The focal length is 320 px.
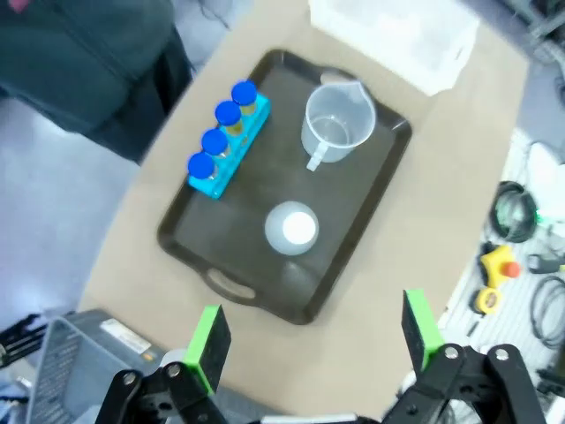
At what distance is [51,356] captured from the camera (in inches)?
15.59

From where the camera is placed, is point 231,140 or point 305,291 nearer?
point 231,140

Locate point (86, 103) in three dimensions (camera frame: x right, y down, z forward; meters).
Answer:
(-0.331, -0.189, 0.440)

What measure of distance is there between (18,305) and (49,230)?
533mm

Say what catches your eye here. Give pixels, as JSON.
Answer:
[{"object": "blue rack", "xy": [231, 153]}]

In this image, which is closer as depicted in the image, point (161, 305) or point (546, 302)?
point (161, 305)

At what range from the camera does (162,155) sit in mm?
512

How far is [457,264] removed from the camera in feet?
1.748

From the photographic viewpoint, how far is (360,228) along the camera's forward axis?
498mm

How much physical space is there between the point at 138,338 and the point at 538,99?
238.8 cm

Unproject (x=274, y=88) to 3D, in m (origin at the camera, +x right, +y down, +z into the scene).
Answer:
(-0.019, -0.221, 0.522)

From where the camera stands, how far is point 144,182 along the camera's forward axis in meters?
0.510

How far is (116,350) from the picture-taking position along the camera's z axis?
0.401 m

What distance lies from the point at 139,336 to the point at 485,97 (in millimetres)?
814

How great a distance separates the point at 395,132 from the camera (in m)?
0.527

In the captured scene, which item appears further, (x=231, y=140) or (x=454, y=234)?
(x=454, y=234)

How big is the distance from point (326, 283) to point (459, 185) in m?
0.310

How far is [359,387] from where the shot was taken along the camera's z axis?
514 mm
